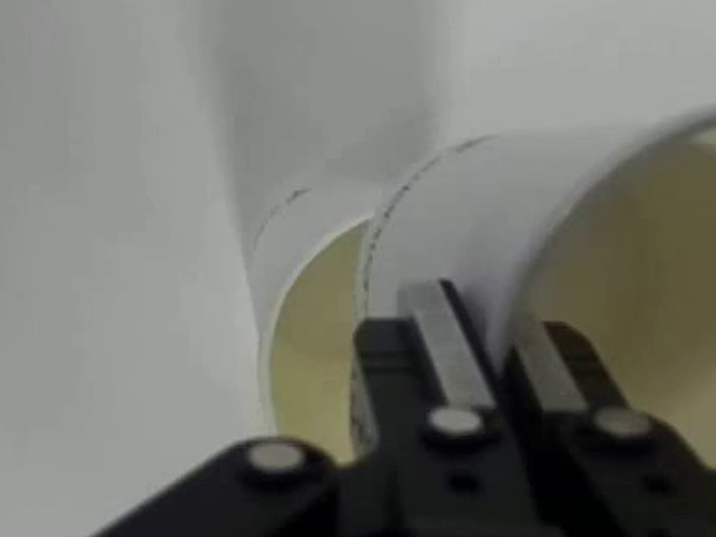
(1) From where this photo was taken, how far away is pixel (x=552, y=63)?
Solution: Roughly 38.2 centimeters.
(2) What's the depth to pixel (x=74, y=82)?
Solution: 35.1 centimeters.
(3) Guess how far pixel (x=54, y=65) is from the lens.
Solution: Depth: 34.9 centimeters.
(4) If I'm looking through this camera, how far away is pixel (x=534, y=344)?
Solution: 15.5 centimeters.
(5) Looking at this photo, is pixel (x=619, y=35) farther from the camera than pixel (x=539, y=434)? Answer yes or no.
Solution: Yes.
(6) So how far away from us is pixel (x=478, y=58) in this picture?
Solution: Looks like 37.6 centimeters.
